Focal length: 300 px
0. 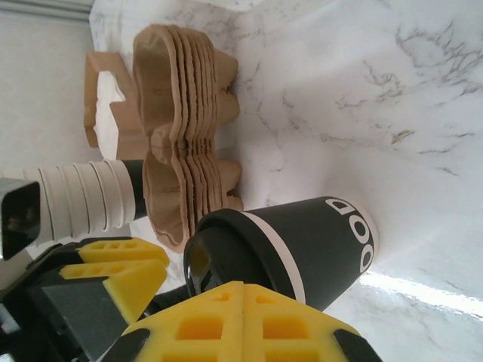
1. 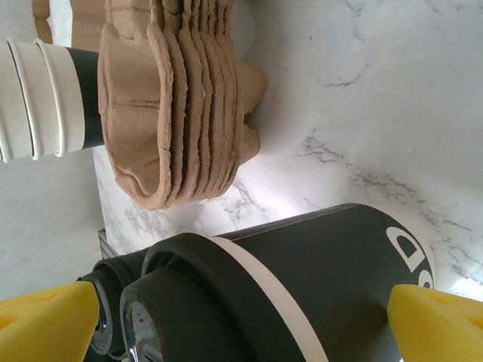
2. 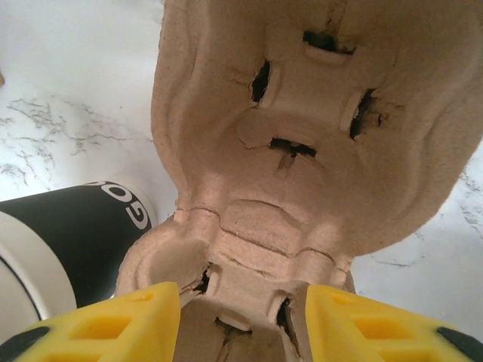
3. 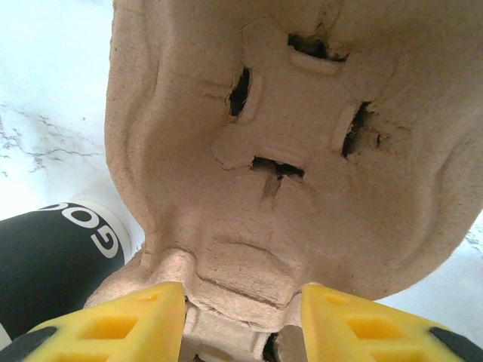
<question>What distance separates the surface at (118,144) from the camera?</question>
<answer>88 millimetres</answer>
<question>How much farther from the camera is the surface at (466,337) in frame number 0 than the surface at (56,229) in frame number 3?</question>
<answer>31 millimetres</answer>
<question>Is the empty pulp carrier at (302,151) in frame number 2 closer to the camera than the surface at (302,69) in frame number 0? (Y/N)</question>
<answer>Y</answer>
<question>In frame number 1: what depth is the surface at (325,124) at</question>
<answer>167 millimetres</answer>
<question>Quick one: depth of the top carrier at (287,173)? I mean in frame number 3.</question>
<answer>121 millimetres</answer>
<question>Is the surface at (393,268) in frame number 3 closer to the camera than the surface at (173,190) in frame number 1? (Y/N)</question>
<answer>Y</answer>
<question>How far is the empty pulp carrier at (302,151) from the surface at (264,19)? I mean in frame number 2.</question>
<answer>58 millimetres</answer>
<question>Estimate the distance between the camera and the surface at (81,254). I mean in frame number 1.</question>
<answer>689 millimetres</answer>
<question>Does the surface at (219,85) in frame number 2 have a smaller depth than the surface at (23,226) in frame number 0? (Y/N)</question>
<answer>Y</answer>
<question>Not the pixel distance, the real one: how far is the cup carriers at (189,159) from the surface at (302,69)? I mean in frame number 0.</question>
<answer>126 millimetres</answer>
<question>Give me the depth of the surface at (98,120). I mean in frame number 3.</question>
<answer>175 millimetres</answer>
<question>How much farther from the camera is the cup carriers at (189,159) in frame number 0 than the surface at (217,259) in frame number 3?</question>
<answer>186 millimetres</answer>
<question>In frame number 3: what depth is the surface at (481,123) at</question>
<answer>70 millimetres</answer>
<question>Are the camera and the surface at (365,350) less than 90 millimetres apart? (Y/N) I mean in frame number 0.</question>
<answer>Y</answer>
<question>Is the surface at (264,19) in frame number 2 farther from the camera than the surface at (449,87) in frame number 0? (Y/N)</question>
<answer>N</answer>
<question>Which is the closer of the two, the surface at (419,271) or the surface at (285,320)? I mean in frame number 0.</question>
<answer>the surface at (285,320)</answer>
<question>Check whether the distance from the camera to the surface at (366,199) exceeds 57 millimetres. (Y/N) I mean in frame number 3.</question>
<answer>Y</answer>
